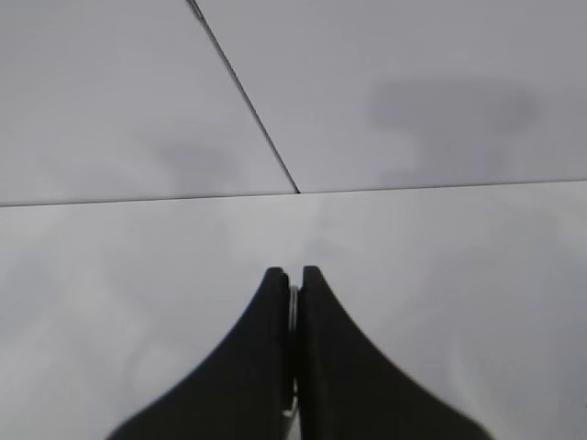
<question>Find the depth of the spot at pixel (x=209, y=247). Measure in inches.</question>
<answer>Roughly 14.8 inches</answer>
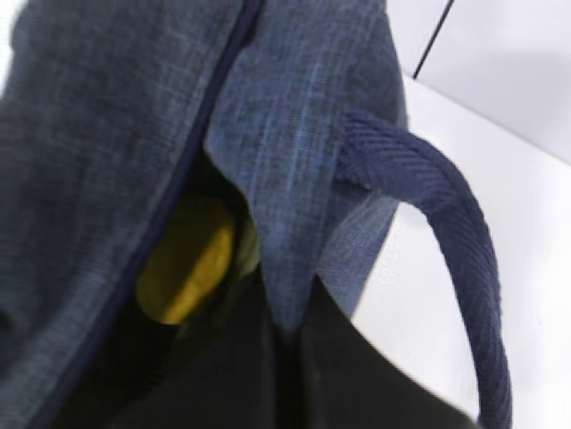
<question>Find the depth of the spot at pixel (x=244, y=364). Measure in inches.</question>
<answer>Roughly 2.8 inches</answer>
